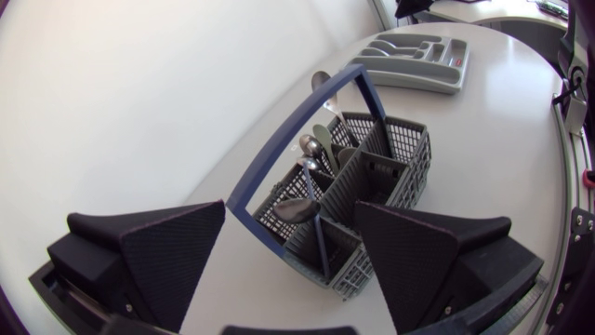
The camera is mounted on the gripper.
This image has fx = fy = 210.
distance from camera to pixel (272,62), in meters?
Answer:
Close to 0.762 m.
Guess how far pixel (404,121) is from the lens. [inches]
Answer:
9.8 in from the camera.
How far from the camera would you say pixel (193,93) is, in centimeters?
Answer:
It's 61.1 cm away.
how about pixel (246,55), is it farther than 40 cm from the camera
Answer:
Yes.
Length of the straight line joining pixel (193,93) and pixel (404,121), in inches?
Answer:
Around 23.8 in.
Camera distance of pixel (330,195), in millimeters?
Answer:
Approximately 245 mm.
